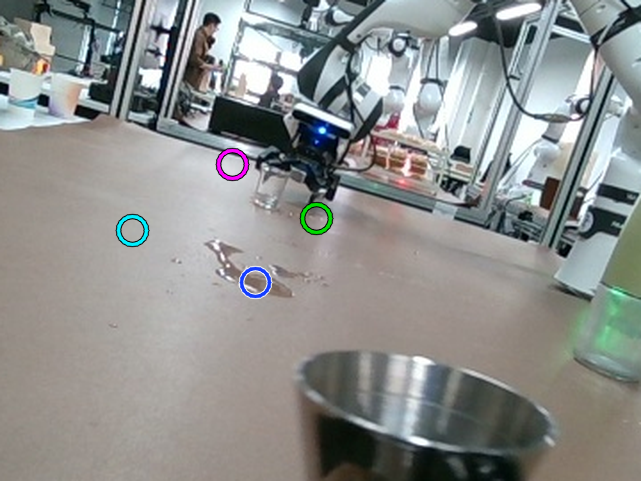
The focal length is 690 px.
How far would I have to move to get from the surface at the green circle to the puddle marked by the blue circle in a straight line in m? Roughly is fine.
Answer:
About 0.51m, straight-line.
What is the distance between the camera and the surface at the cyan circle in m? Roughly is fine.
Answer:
The surface at the cyan circle sits about 0.69m away.
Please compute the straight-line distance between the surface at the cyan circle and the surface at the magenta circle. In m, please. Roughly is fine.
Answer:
approx 0.87m
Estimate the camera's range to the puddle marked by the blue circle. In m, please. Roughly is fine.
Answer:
It's roughly 0.64m from the lens.
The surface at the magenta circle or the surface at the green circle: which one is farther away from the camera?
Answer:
The surface at the magenta circle is the more distant one.
